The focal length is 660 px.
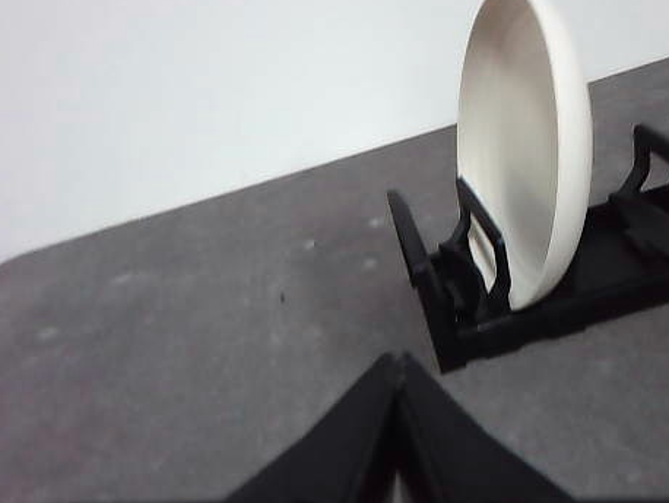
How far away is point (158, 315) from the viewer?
1.916 feet

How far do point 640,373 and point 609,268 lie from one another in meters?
0.100

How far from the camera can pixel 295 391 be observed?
43.9cm

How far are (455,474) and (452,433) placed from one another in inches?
0.44

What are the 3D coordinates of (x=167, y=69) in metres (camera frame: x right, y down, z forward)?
(-0.178, -0.195, 0.728)

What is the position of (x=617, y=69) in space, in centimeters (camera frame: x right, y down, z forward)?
(33.5, -21.6, 76.0)

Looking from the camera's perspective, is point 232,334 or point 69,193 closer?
point 232,334

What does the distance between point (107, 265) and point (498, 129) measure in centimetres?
43.7

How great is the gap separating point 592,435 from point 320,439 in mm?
284

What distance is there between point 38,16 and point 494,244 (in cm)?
55.0

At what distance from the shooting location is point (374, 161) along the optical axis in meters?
0.750

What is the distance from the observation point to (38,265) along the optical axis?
2.503 ft

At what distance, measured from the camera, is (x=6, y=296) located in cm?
71.4

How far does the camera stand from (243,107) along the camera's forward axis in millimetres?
753

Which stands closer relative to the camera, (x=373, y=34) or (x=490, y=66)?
(x=490, y=66)

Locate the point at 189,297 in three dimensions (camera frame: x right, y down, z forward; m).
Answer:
(-0.126, 0.040, 0.595)

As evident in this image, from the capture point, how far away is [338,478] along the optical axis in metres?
0.084

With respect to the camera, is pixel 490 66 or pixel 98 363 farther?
pixel 98 363

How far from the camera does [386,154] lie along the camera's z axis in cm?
76.2

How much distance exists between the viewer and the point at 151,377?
50.3 centimetres

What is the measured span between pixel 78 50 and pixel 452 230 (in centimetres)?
43.8

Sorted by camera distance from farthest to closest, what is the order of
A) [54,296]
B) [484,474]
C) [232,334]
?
[54,296]
[232,334]
[484,474]

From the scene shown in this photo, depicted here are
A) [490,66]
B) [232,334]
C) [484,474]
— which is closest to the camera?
[484,474]
